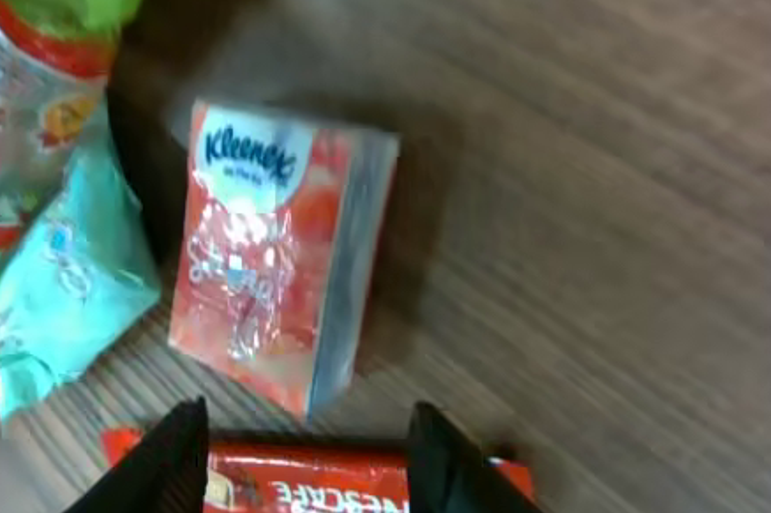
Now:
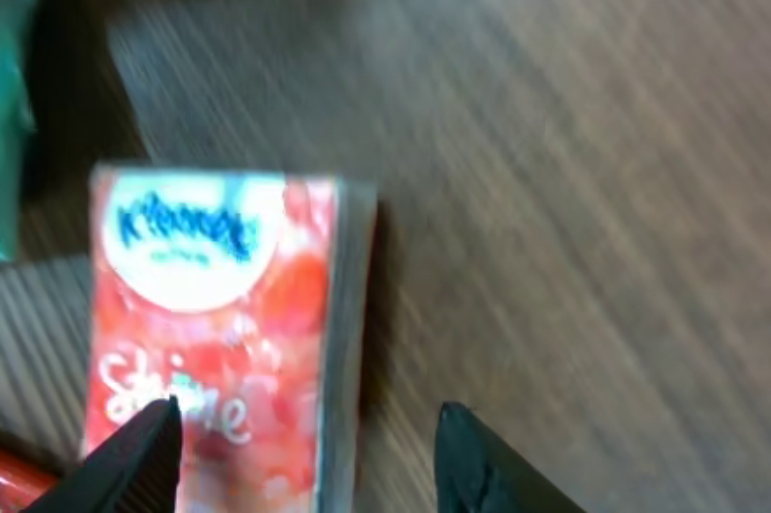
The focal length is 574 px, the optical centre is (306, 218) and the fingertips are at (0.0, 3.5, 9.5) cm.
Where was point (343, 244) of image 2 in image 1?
[354, 183]
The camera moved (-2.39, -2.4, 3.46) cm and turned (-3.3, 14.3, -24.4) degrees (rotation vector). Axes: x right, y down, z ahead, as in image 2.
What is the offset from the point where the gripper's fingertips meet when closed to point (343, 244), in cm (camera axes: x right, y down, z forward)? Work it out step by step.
Same point in image 1: (354, 183)
Lens distortion: small
Corrected for the turn = (354, 183) rotated by (3.3, -14.3, 24.4) degrees = (231, 143)
Parallax in x = 231 - 343 = -112 px
Pixels from centre = 231 - 306 = -75 px
Depth = (focal length · move right - pixels from centre · move ahead) / parallax = (574 · (-2.39) - (-75) · 3.46) / (-112) = (-1371.86 - (-259.5)) / (-112) = -1112.36 / (-112) = 9.9 cm
Right of the camera = (x - centre x) · depth / focal length = (343 - 306) · 9.9 / 574 = 0.6 cm
Down from the camera = (y - centre y) · depth / focal length = (244 - 218) · 9.9 / 574 = 0.4 cm
From the fingertips = (right, down, depth) - fingertips = (0.6, 0.4, 9.9) - (0.0, 3.5, 9.5) = (0.6, -3.1, 0.4) cm
Between the fingers? no
